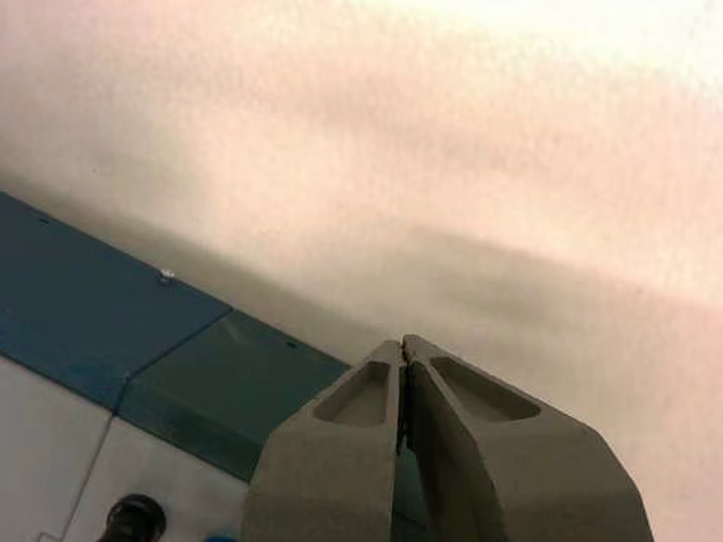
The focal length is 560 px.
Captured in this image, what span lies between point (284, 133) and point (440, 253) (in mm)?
74

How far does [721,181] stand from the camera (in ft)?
0.635

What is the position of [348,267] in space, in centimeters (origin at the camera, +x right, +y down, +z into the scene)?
(-0.5, -0.2, 21.2)

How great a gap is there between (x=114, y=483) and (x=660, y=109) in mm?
208

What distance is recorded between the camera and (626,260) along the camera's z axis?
0.658 ft

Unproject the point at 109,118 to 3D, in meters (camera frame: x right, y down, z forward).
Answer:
(-0.097, -0.059, 0.215)

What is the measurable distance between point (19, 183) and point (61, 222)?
31mm

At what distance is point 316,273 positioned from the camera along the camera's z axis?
0.214m

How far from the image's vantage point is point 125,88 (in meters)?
0.213

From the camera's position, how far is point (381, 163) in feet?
0.675

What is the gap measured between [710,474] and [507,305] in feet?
0.327

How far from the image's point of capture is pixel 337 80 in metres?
0.204

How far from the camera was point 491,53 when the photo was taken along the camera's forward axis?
19.7 cm

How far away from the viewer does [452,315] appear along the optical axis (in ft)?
0.688
